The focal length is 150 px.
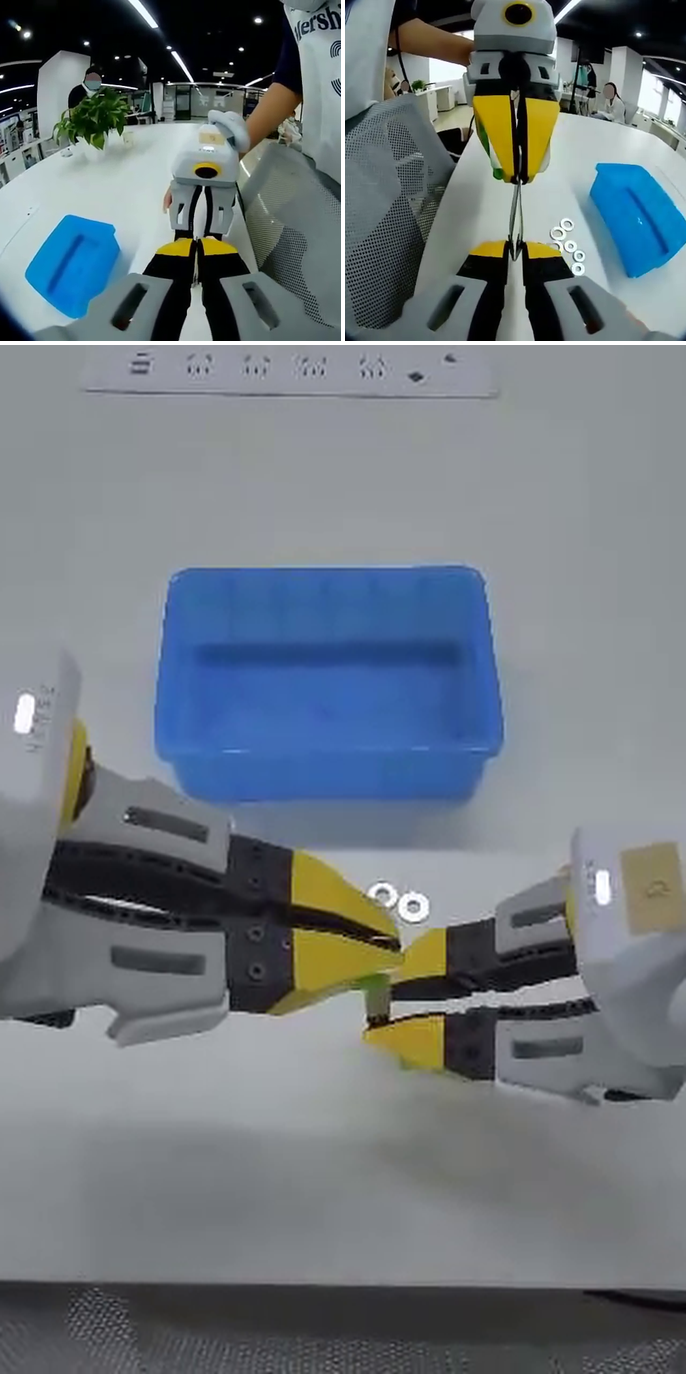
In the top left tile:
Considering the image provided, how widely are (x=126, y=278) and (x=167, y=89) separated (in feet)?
18.923

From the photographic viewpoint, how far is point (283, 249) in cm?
18.2

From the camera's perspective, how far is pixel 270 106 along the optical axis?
233 mm

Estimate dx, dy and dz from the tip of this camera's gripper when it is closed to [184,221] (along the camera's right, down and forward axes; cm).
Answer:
(-0.5, 0.2, 6.0)

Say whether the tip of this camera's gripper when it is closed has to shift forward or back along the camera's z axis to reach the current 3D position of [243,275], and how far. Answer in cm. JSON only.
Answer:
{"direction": "back", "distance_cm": 6.2}

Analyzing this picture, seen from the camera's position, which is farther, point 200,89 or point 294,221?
point 200,89

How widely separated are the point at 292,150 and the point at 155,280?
315mm

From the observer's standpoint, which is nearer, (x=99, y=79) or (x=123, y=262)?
(x=123, y=262)

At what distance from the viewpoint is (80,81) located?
95.38 inches

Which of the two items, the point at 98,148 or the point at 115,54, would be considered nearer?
the point at 98,148

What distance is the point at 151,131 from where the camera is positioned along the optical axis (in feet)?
4.232

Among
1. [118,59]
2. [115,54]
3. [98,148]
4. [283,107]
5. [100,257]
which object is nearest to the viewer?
[100,257]

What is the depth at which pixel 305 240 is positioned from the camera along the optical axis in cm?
15.0

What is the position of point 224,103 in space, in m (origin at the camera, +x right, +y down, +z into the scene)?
(1.883, -2.417, 4.740)

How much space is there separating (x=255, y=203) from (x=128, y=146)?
721 millimetres

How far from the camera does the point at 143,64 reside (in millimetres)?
1494

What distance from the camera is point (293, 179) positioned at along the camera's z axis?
21.2 cm

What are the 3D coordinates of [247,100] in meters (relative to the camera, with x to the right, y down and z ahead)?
(2.717, -2.597, 4.485)

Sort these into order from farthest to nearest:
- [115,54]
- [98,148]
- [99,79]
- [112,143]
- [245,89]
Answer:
[245,89] → [115,54] → [99,79] → [112,143] → [98,148]

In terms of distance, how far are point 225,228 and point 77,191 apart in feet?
1.459

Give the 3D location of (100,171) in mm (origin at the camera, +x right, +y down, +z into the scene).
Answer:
(-277, 4, 544)

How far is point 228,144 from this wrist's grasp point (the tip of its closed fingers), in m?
0.098

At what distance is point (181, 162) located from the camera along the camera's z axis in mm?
150

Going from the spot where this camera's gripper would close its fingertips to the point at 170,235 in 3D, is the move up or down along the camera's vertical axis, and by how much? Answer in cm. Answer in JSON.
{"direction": "down", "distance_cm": 6.0}

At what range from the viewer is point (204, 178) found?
157 mm

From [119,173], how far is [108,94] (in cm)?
39.6

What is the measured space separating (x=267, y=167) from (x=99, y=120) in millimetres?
621
